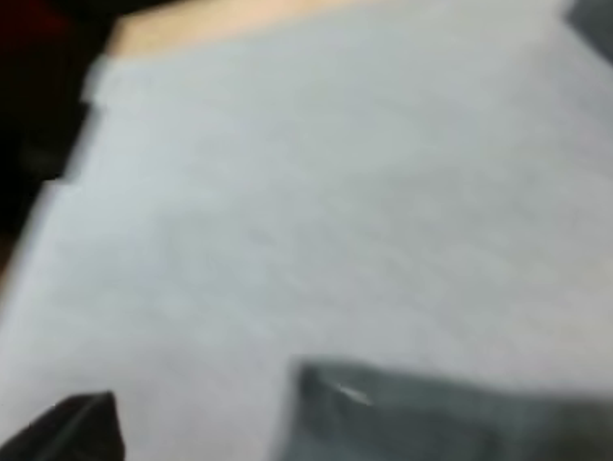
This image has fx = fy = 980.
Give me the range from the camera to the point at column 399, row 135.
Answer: 54.9 cm or so.
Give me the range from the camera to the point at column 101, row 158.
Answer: 75.8 cm or so.
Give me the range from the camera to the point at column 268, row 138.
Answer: 62.9 cm or so.
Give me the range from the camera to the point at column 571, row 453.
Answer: 40.1 cm or so.
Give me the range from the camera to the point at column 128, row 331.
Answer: 64.0 cm or so.
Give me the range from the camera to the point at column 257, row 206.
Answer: 60.8 cm or so.
